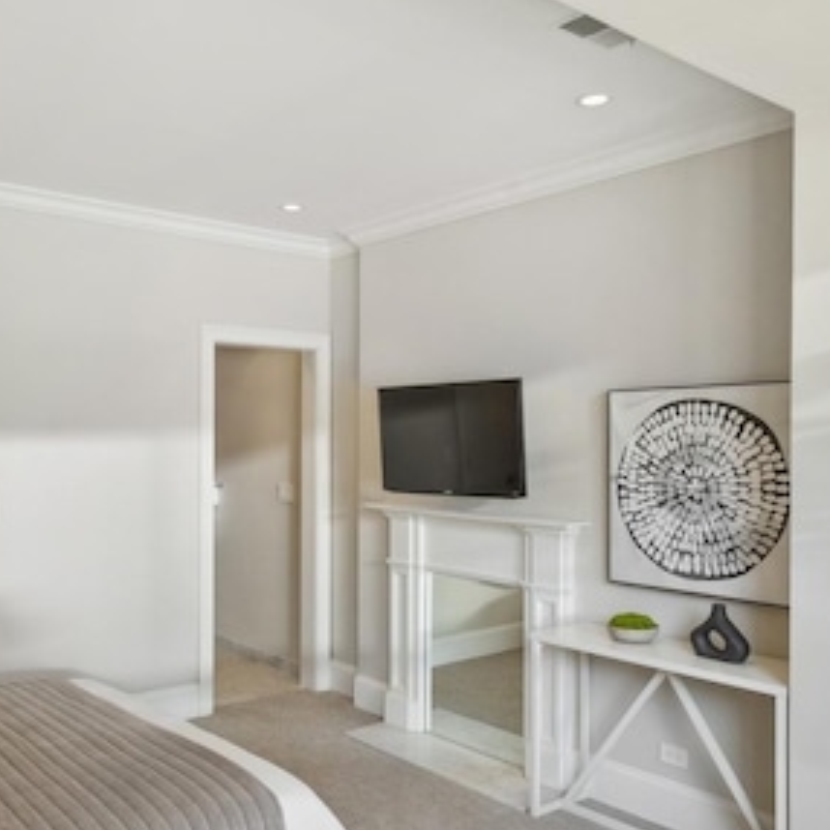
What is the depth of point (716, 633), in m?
3.246
